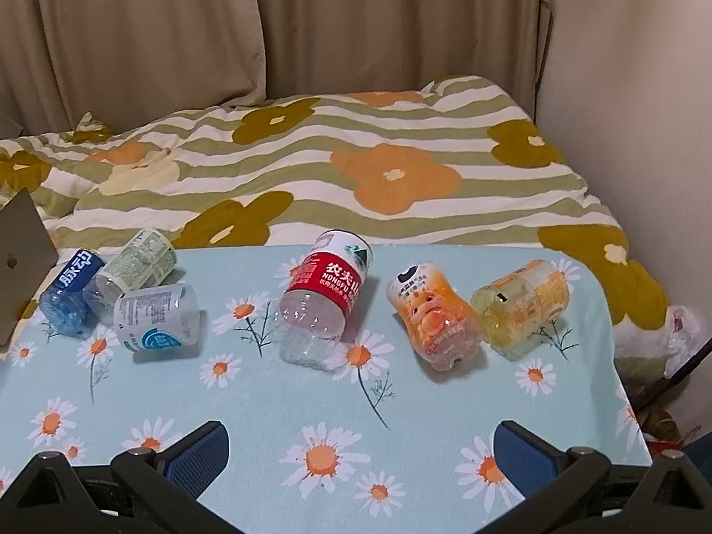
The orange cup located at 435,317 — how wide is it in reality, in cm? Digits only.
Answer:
5.4
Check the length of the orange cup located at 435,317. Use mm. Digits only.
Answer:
92
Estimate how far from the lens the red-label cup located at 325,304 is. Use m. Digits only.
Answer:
0.348
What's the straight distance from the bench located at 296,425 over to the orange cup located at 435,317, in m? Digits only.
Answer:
0.143
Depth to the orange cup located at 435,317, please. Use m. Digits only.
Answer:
0.329
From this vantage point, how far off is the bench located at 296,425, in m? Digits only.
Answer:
0.334
